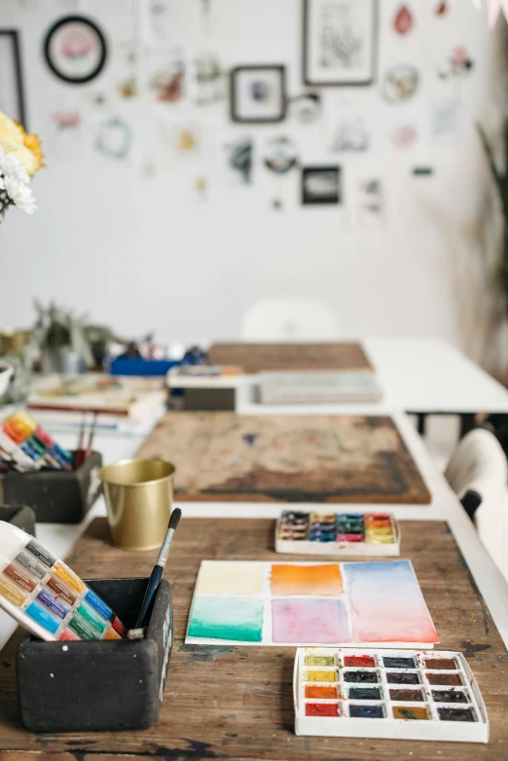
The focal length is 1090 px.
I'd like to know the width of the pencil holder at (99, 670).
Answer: 108 mm
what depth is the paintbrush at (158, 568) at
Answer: 813 mm
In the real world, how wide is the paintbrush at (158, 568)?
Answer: 8 mm
